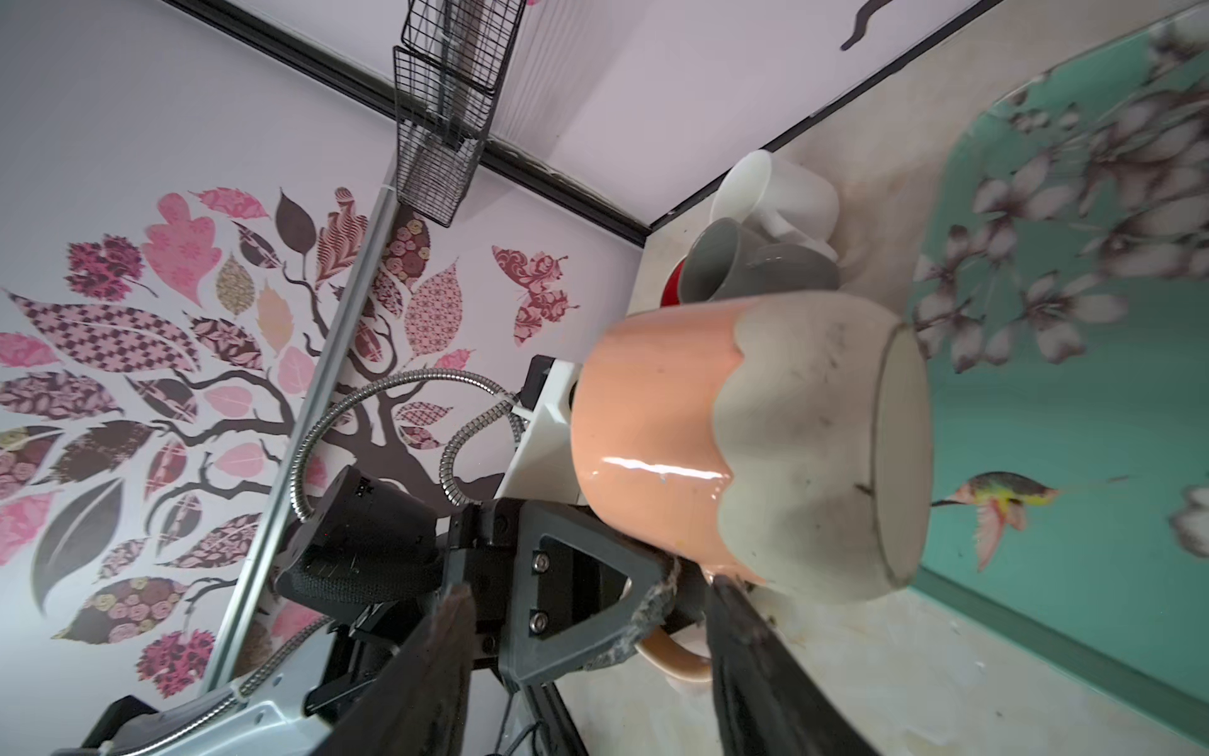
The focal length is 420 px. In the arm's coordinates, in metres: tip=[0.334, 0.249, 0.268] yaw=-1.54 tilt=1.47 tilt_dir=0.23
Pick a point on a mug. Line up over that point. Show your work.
Mug: pixel (753, 421)
Spot straight below the gripper: (1151, 753)
Gap right in the picture ≈ 0.039 m (measured in the arm's xy plane; from this camera angle, the point appears left of the landing spot)
Gap up in the picture ≈ 0.032 m
Picture right, in the arm's axes = (cos(yaw), sin(yaw)) = (cos(-1.54), sin(-1.54)) = (0.031, -1.000)
Picture up, in the arm's axes = (-sin(yaw), cos(yaw)) = (1.000, 0.031)
Move = gap right * picture right + gap up * picture up = 0.039 * (0.031, -1.000) + 0.032 * (1.000, 0.031) = (0.033, -0.038) m
New position = tip + move = (0.334, 0.249) + (0.033, -0.038) = (0.367, 0.211) m
Length of the move = sqrt(0.033^2 + (-0.038)^2) = 0.050 m
Lined up already (within 0.02 m)? 0.050 >= 0.02, so no
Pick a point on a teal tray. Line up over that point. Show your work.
Teal tray: pixel (1060, 297)
Spot straight below the gripper: (1151, 753)
Gap right in the picture ≈ 0.103 m (measured in the arm's xy plane; from this camera angle, the point appears left of the landing spot)
Gap up in the picture ≈ 0.166 m
Picture right, in the arm's axes = (cos(yaw), sin(yaw)) = (cos(-1.54), sin(-1.54)) = (0.031, -1.000)
Picture up, in the arm's axes = (-sin(yaw), cos(yaw)) = (1.000, 0.031)
Move = gap right * picture right + gap up * picture up = 0.103 * (0.031, -1.000) + 0.166 * (1.000, 0.031) = (0.169, -0.098) m
New position = tip + move = (0.334, 0.249) + (0.169, -0.098) = (0.503, 0.151) m
Length of the move = sqrt(0.169^2 + (-0.098)^2) = 0.195 m
Lined up already (within 0.02 m)? 0.195 >= 0.02, so no
